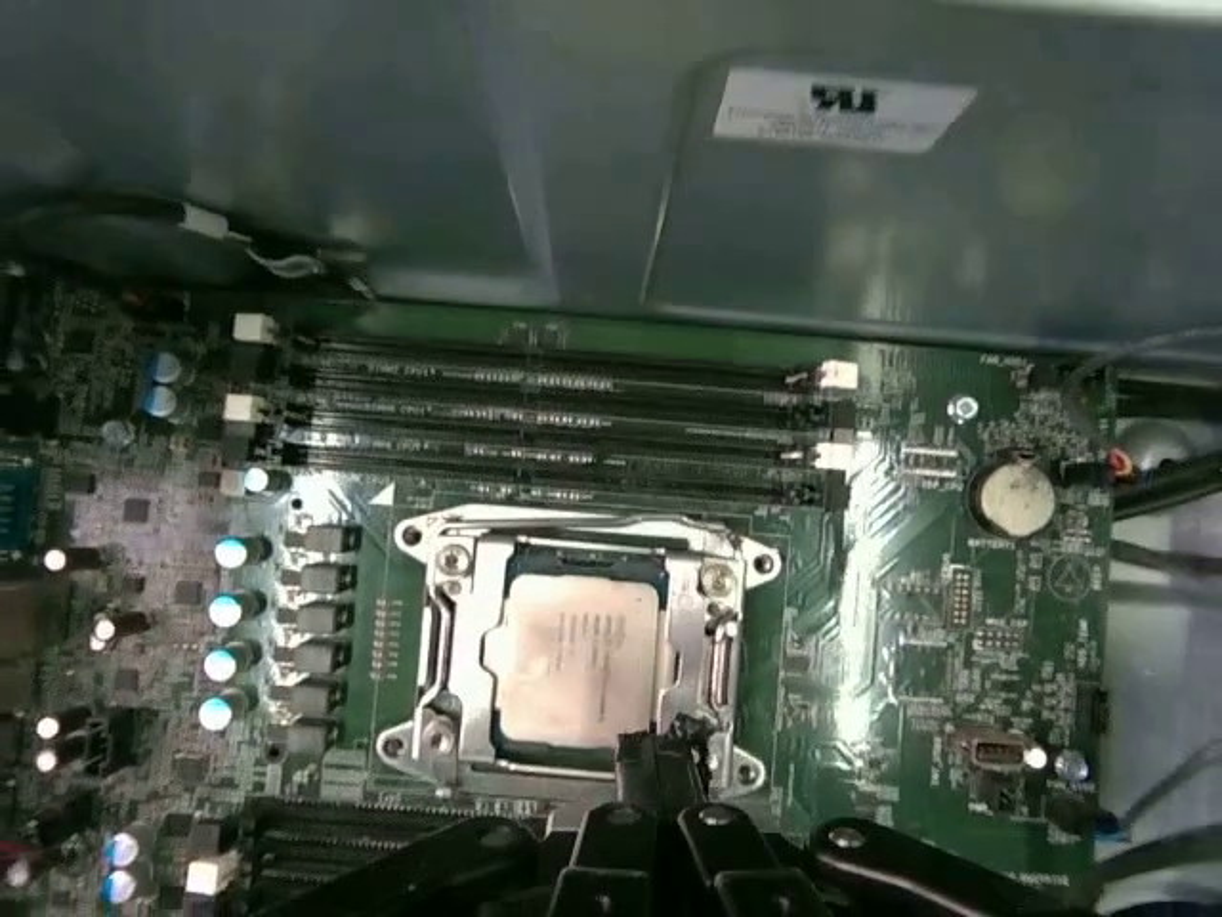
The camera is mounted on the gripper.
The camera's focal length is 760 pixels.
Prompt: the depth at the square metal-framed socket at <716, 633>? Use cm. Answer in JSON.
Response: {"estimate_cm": 19.9}

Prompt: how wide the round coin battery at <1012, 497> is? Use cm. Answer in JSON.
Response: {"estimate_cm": 2.2}

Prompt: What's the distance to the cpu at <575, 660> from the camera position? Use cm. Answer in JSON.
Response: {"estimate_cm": 19.7}

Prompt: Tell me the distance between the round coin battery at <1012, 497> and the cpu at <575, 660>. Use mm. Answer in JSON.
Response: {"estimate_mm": 125}

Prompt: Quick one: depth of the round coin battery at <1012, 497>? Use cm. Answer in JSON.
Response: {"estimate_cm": 20.3}

